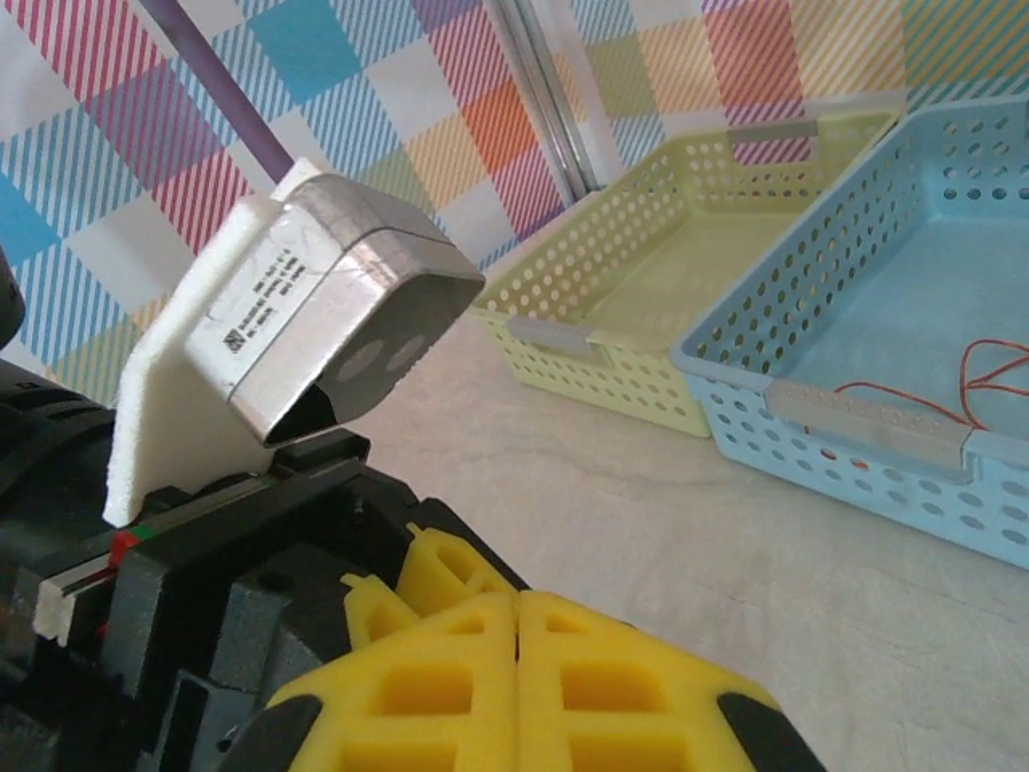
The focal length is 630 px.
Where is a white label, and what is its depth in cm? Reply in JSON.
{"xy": [283, 266], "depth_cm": 10.3}
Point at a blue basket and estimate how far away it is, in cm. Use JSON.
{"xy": [902, 269], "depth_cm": 43.2}
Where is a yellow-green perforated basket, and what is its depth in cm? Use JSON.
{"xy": [587, 314], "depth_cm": 56.5}
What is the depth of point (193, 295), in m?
0.107
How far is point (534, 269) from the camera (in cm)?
52.7
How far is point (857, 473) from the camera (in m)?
0.290
